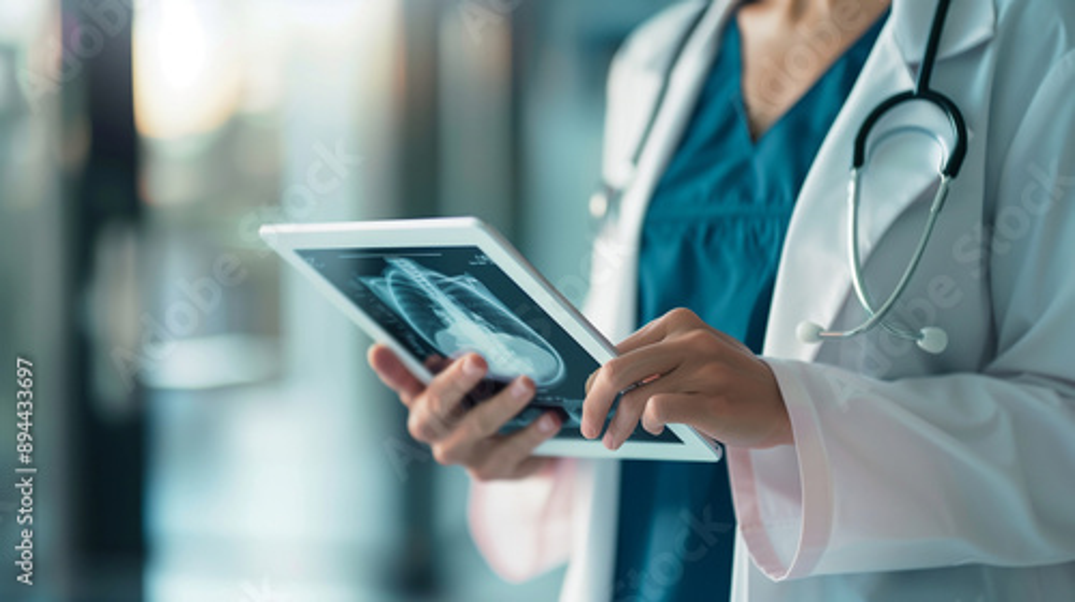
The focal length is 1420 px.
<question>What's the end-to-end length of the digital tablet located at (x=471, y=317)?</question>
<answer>0.270 m</answer>
